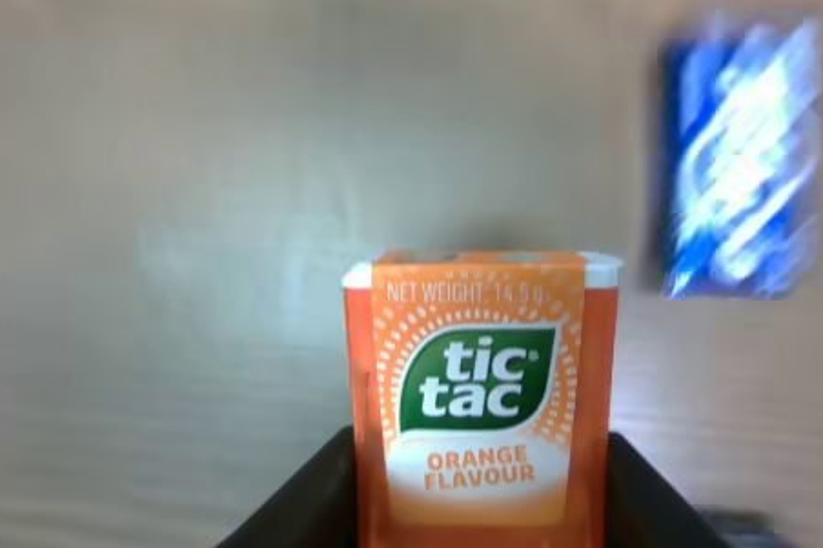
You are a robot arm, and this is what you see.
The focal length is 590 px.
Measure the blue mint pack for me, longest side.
9.9 cm
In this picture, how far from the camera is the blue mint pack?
20.4 cm
